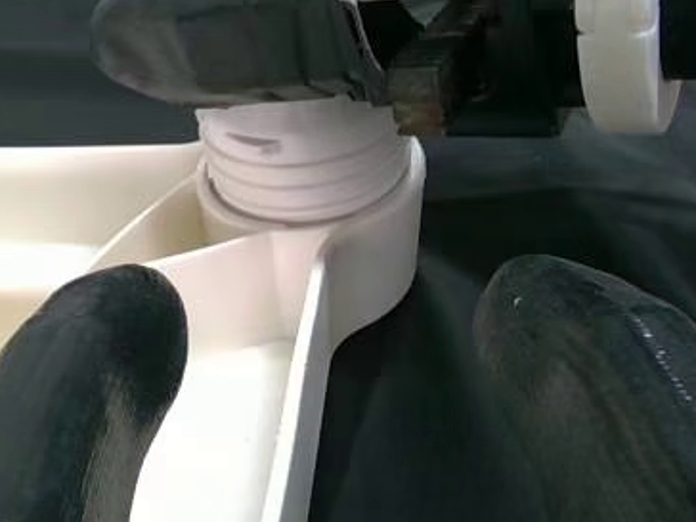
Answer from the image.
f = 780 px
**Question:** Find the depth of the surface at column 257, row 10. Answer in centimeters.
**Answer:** 12.4

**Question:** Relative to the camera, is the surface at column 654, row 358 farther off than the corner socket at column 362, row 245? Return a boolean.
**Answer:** false

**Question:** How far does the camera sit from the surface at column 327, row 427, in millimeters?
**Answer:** 167

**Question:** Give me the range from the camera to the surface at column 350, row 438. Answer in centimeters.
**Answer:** 16.5

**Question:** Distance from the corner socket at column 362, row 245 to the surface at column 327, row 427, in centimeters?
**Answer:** 4.0

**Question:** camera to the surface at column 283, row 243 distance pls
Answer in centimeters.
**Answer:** 16.8

